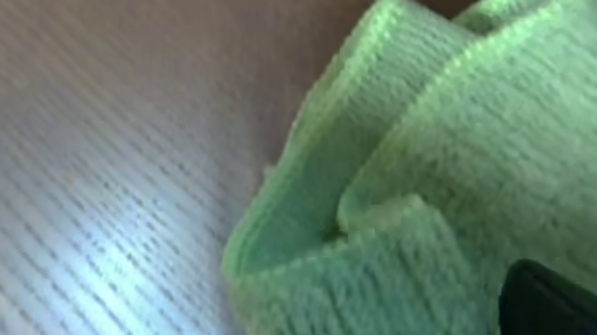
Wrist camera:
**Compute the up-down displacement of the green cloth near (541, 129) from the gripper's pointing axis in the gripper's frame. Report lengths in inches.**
Up 0.7 inches

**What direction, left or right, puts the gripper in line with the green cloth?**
Right

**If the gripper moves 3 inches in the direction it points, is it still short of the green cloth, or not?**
No

